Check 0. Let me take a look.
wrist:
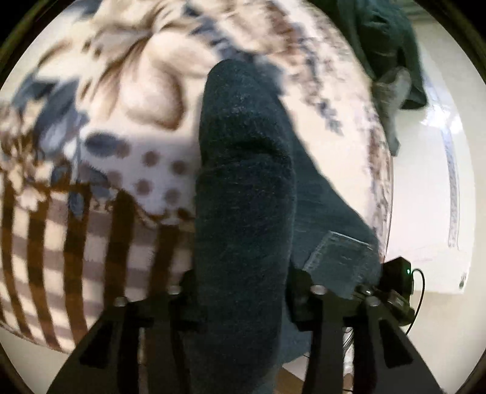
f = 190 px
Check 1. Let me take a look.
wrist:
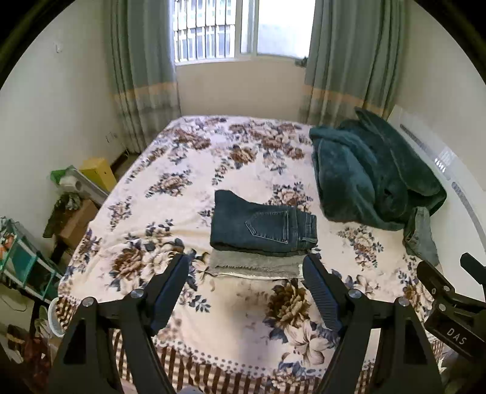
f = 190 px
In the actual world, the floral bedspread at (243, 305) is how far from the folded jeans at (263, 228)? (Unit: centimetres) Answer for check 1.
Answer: approx 25.0 centimetres
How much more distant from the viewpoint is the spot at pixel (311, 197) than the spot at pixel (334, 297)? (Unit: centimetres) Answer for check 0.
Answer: The spot at pixel (311, 197) is 11.5 centimetres farther back.
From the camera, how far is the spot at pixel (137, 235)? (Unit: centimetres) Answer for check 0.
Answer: The spot at pixel (137, 235) sits about 9.5 centimetres away.
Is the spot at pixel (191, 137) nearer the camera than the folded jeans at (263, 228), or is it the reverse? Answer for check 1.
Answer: The folded jeans at (263, 228) is closer.
